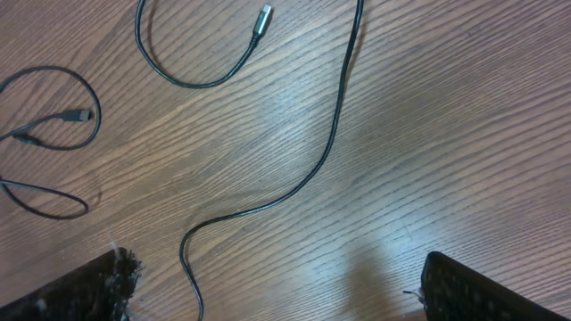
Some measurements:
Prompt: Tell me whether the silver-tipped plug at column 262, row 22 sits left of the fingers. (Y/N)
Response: Y

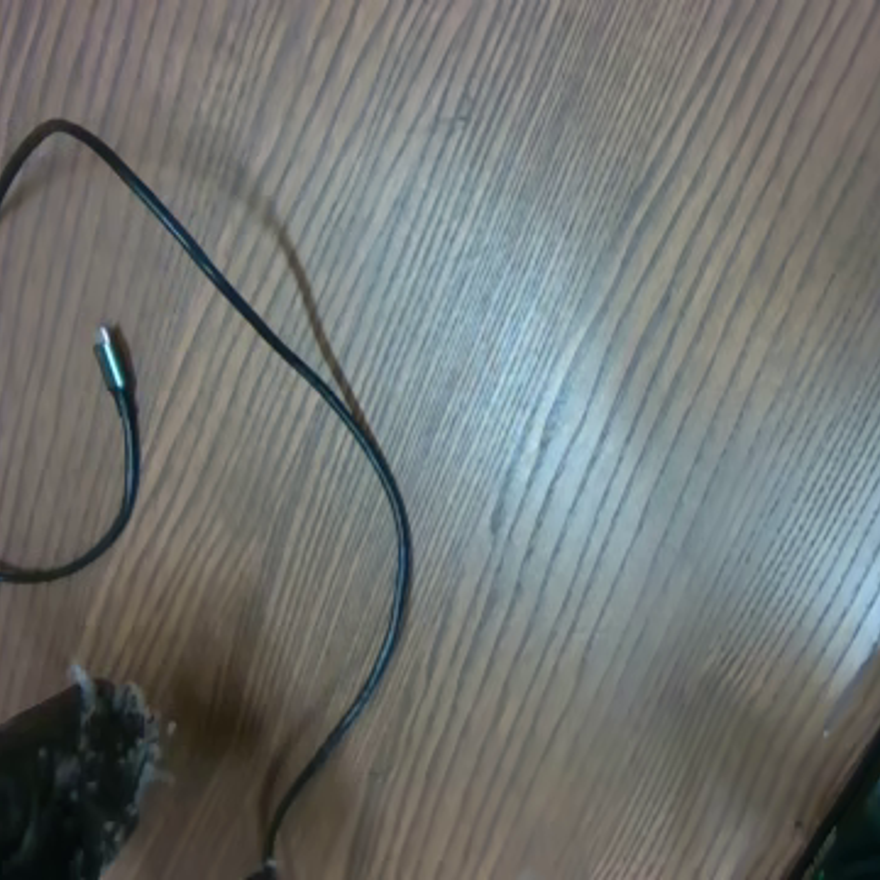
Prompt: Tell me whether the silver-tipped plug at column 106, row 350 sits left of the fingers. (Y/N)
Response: Y

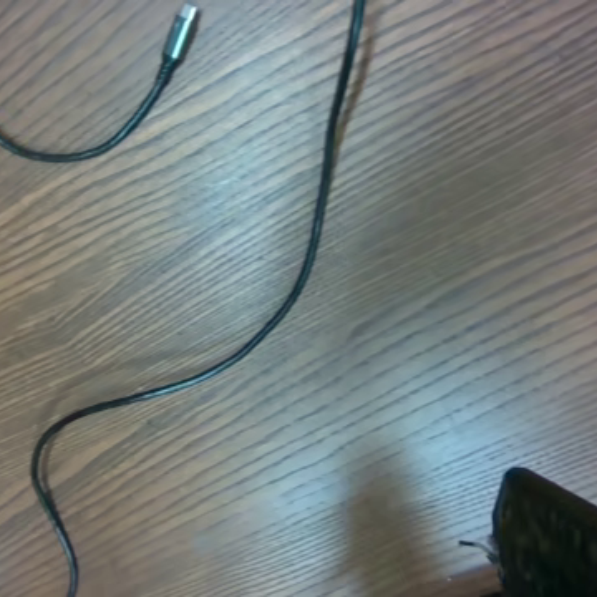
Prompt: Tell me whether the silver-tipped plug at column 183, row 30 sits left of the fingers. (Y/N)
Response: Y

